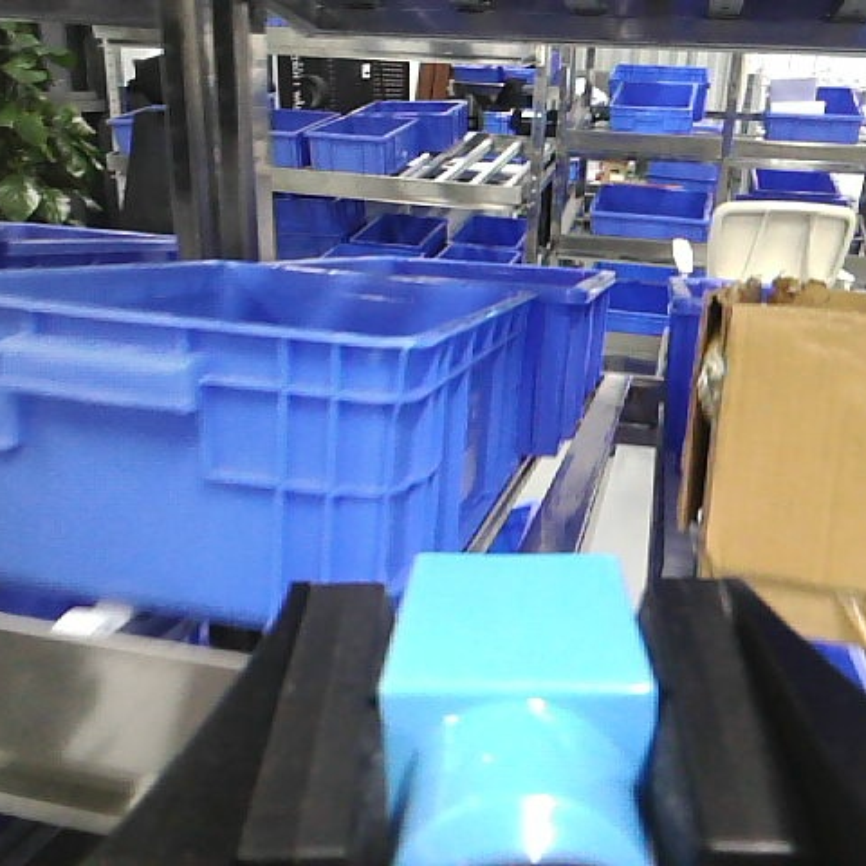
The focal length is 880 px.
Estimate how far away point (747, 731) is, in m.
0.083
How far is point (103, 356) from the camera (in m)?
0.428
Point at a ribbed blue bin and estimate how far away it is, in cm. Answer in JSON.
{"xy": [190, 437], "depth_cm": 44.0}
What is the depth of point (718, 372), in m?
0.450
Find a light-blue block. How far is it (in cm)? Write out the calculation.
Pixel: (518, 690)
Edges: (383, 709), (655, 709)
Size in pixels = 655 - 383 = 272 px
Actual size ≈ 2.8 cm
Depth = focal length × actual size / size in pixels = 880 × 2.8 / 272 = 9.1 cm
